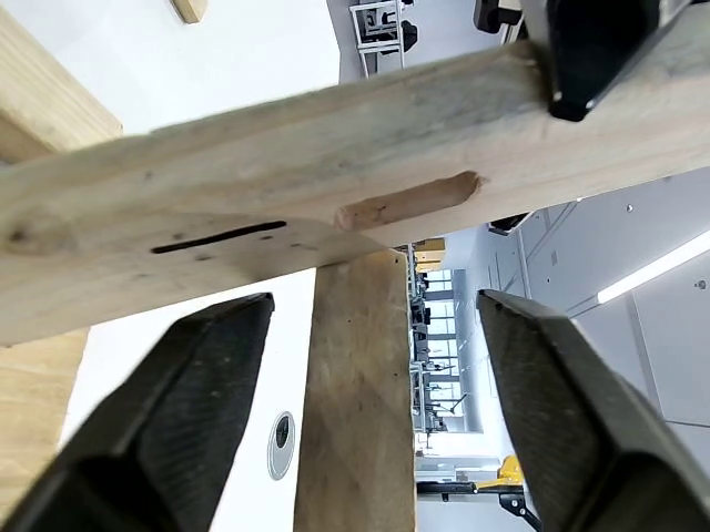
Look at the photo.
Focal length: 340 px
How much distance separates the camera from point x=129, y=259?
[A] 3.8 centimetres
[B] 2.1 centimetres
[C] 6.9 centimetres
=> C
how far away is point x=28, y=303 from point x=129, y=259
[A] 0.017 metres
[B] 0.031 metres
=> B
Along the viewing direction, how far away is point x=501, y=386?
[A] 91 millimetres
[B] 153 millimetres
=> A
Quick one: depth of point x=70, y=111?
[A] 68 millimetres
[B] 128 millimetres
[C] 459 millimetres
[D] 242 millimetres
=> B
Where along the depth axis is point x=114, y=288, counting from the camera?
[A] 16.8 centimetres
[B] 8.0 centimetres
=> B
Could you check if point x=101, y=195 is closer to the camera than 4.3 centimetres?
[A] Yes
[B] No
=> B
